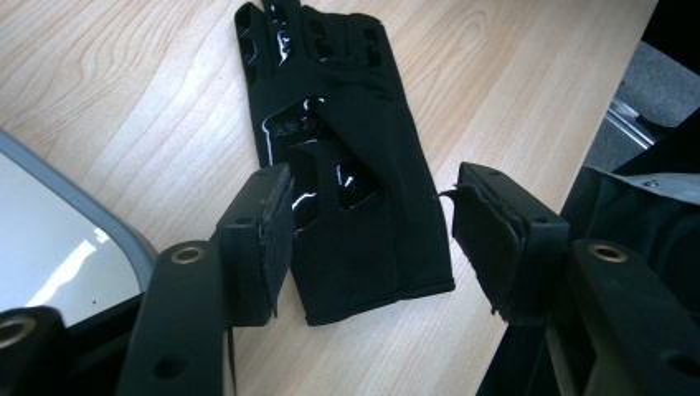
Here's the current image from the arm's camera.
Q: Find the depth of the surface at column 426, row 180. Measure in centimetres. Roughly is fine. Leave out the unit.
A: 20
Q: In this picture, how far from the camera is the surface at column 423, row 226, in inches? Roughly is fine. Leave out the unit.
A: 8
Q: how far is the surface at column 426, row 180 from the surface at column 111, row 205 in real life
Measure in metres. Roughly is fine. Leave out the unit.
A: 0.17
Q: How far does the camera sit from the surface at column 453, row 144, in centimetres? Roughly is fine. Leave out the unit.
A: 23
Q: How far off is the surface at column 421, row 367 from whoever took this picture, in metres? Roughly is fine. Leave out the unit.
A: 0.19
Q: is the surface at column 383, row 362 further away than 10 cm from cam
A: yes
